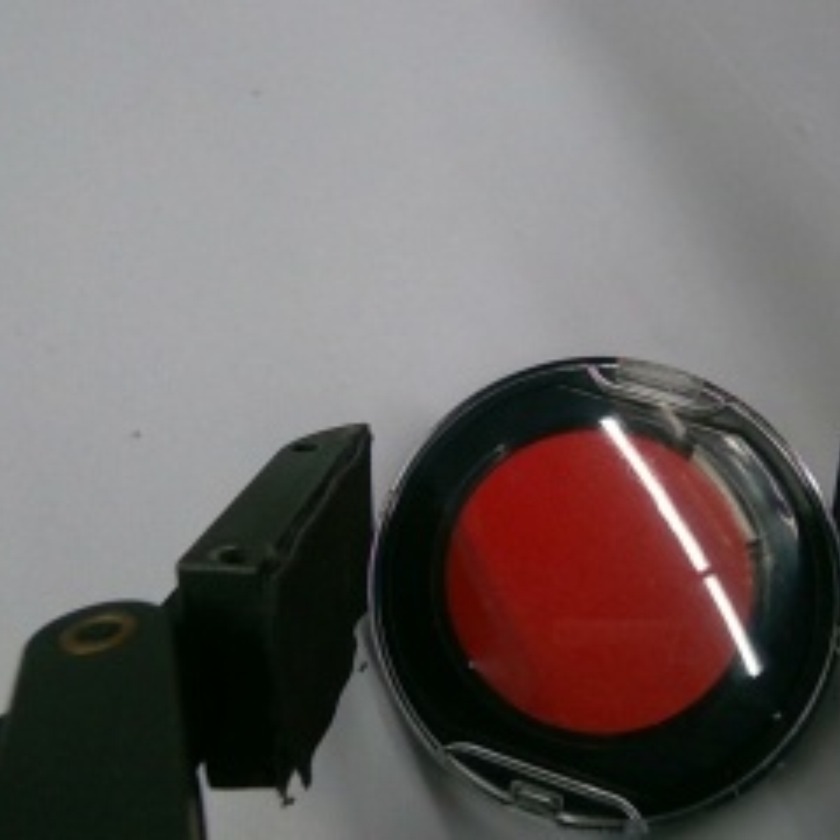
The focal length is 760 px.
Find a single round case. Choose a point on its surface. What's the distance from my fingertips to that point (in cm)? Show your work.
Where the fingertips would meet: at (587, 464), depth ≈ 11.2 cm
Single round case: at (610, 589), depth ≈ 9.9 cm
Ahead = object depth - fingertip depth = 9.9 - 11.2 = -1.3 cm
Right of the fingertips ≈ 0.2 cm
Down from the fingertips ≈ 1.6 cm
Straight-line distance = sqrt(ahead^2 + right^2 + down^2) = sqrt((-1.3)^2 + 0.2^2 + 1.6^2) = 2.1 cm
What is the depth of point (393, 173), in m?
0.140
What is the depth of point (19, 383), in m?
0.128
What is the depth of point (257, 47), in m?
0.157
